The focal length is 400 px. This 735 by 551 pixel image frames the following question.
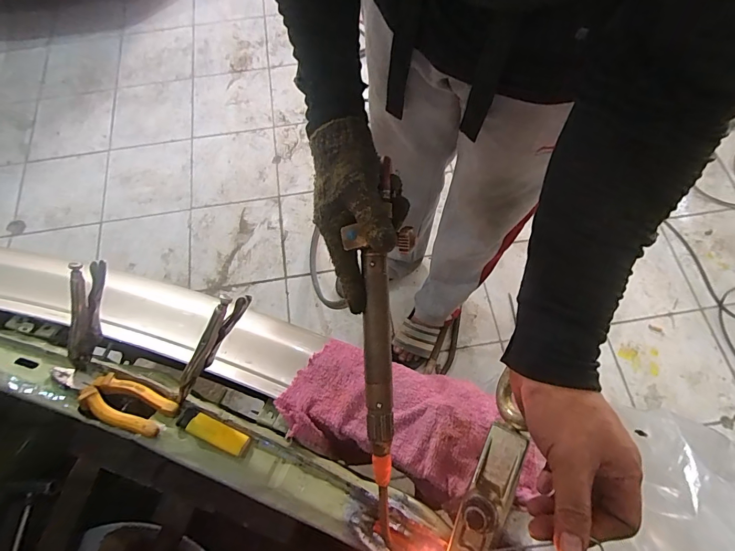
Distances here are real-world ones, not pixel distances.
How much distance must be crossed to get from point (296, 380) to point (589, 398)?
0.33 m

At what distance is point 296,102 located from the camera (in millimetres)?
1572

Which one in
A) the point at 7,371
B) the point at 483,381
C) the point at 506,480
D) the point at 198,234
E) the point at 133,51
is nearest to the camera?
the point at 506,480

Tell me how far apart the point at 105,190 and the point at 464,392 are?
1600mm

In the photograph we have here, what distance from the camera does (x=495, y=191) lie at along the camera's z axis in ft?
2.19

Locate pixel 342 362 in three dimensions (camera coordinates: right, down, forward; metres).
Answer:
(-0.033, 0.116, 0.525)

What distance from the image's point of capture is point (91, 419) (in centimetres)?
44.7

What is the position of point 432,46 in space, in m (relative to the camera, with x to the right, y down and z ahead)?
(0.082, -0.289, 0.502)

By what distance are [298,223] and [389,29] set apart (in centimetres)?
89.4

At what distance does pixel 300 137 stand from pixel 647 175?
1396 millimetres

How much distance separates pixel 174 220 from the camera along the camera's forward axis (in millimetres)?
1431

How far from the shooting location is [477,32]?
0.45 m

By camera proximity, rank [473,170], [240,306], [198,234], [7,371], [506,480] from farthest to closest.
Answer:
[198,234] → [473,170] → [7,371] → [240,306] → [506,480]

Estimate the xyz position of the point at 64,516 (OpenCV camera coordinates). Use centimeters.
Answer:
(-44.5, 35.4, 58.4)

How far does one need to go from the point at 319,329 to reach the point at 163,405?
30.12 inches

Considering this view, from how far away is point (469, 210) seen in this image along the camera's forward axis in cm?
71.8

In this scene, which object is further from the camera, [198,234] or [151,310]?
[198,234]

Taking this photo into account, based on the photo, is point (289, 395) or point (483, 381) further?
point (483, 381)

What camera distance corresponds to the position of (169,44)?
1.79 meters

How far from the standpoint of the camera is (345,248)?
0.37 meters

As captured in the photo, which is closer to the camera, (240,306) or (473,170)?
(240,306)

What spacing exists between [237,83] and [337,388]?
1.58 metres

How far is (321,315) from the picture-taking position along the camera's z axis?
1.24 m
